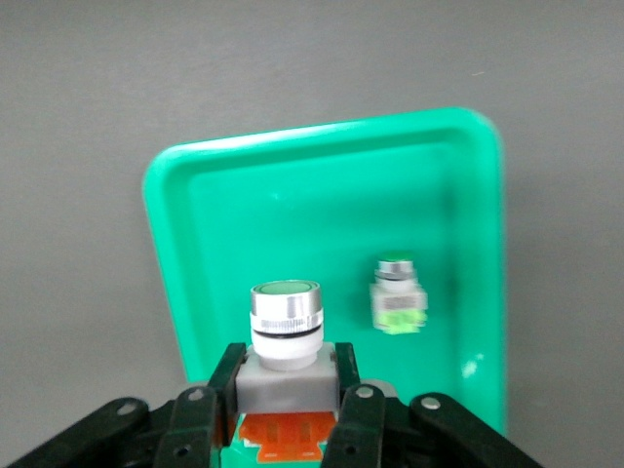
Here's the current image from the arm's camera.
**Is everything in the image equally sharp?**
No, the part in the tray looks blurry, while the one in the gripper is sharper.

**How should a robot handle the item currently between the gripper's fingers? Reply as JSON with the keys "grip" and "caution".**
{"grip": "Hold the body firmly from both sides with moderate force", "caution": "Avoid knocking the round top or squeezing hard enough to crack the plastic"}

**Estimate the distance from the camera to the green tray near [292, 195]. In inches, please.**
approximately 12.0 in

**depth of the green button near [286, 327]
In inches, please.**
approximately 5.2 in

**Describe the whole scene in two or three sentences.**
A black two-fingered gripper holds a push-button part with a green top, a silver ring, a pale body and an orange base. Behind it, a green tray sits on a plain grey surface. A similar part with a bright green base is in the tray.

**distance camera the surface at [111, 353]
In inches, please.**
approximately 13.5 in

